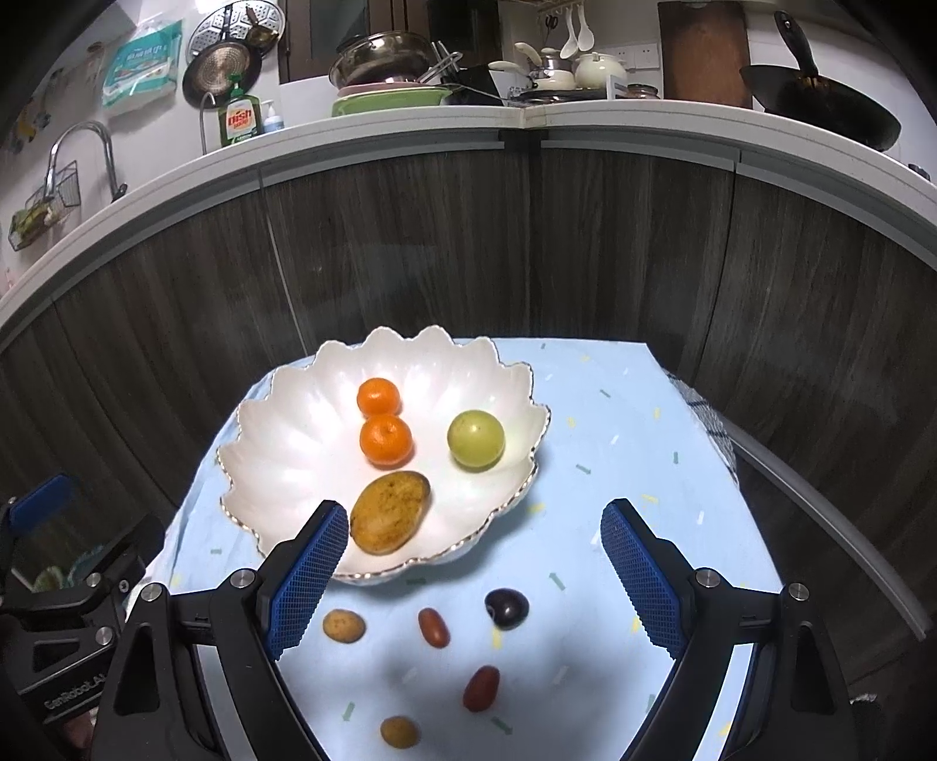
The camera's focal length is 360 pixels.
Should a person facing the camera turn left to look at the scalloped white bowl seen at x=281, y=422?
No.
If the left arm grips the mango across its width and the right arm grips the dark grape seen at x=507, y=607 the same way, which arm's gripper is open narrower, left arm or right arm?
Right arm.
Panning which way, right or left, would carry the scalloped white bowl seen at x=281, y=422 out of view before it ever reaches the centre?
Right.
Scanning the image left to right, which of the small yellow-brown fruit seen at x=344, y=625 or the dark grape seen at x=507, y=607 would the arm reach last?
The dark grape.
